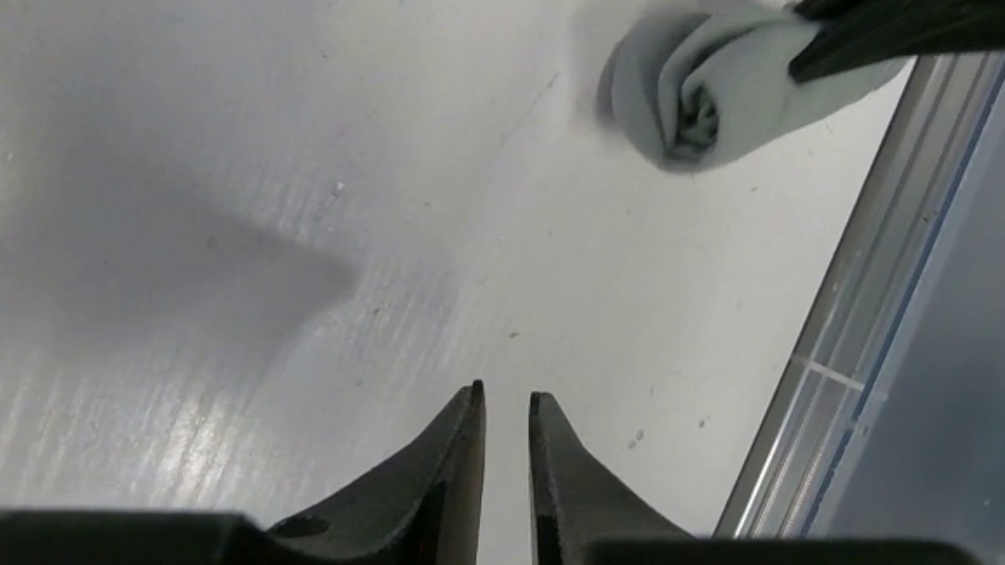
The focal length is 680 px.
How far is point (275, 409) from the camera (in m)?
0.188
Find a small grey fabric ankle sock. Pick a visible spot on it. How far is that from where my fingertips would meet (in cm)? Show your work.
Where the fingertips would meet: pixel (507, 405), depth: about 14.9 cm
Small grey fabric ankle sock: pixel (705, 93), depth: about 18.6 cm
Forward = object depth - fingertip depth = 18.6 - 14.9 = 3.7 cm
Right of the fingertips: about 5.3 cm
Down from the fingertips: about -8.1 cm
Straight-line distance = sqrt(forward^2 + right^2 + down^2) = sqrt(3.7^2 + 5.3^2 + (-8.1)^2) = 10.4 cm
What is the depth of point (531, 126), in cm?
21.1
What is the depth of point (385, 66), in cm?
17.9
